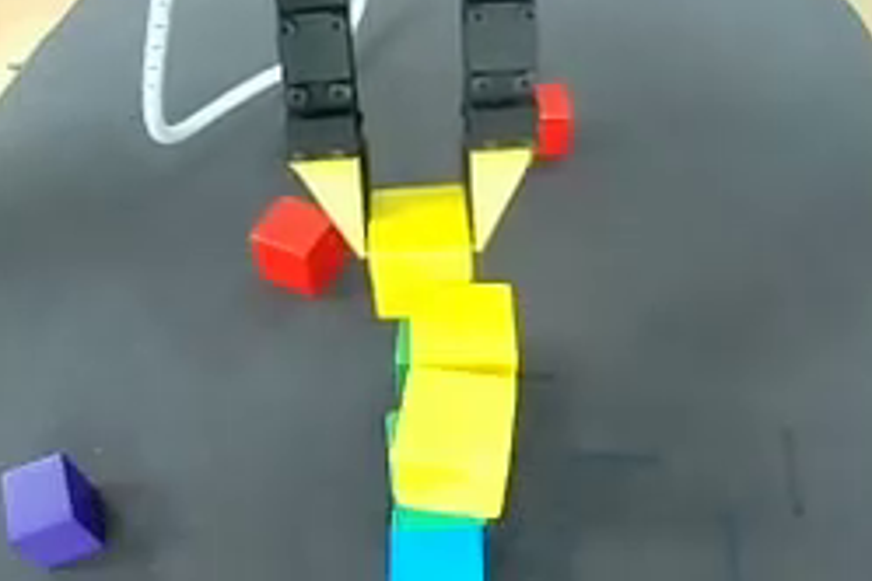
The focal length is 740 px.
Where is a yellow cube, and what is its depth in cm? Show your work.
Location: (460, 418)
Edges: (444, 512), (459, 372)
Size in pixels = sqrt((459 - 444)^2 + (512 - 372)^2) = 141 px
Actual size: about 3.8 cm
Depth = focal length * actual size / size in pixels = 740 * 3.8 / 141 = 19.9 cm
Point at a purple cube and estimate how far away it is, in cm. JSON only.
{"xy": [54, 516], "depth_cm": 23.3}
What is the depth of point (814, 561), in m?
0.27
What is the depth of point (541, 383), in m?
0.31
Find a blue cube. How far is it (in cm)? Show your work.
Location: (436, 558)
Edges: (390, 563), (485, 563)
Size in pixels = 485 - 390 = 95 px
Actual size: about 3.1 cm
Depth = focal length * actual size / size in pixels = 740 * 3.1 / 95 = 24.1 cm
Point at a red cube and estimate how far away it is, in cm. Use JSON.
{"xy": [295, 243], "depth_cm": 31.4}
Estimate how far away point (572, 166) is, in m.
0.39
